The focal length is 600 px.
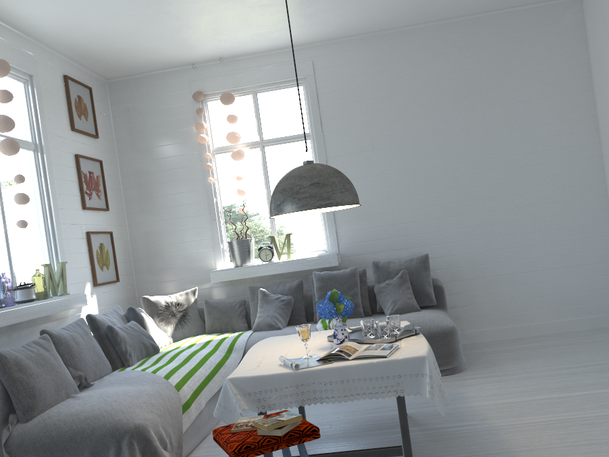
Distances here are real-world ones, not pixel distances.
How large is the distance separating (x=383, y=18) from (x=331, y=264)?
2.74 m

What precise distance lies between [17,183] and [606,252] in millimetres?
6015

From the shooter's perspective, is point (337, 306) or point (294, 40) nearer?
point (337, 306)

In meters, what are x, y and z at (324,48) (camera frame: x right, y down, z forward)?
(0.23, -2.09, 7.04)

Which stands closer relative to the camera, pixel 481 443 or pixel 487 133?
pixel 481 443

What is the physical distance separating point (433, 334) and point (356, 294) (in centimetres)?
107

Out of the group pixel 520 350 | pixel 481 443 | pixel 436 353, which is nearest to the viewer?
pixel 481 443

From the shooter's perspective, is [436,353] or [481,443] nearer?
[481,443]

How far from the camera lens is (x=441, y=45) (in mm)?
6871

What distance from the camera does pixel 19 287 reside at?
4.92 metres

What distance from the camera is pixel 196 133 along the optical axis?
722 cm

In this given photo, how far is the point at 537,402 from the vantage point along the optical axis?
14.2ft

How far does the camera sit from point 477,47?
6822 mm

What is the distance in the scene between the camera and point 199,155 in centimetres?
722

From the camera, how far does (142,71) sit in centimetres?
720

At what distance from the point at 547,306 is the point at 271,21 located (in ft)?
14.2

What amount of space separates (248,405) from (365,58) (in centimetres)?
487

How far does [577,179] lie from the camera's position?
667cm

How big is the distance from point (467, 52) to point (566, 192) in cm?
193

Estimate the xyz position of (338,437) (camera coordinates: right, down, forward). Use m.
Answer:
(0.24, 1.48, 4.19)

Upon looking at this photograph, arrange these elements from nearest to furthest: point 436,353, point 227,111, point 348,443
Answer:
point 348,443 < point 436,353 < point 227,111

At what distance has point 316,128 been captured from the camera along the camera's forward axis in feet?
23.1

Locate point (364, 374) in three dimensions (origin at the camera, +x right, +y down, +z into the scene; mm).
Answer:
(323, 778, 3165)
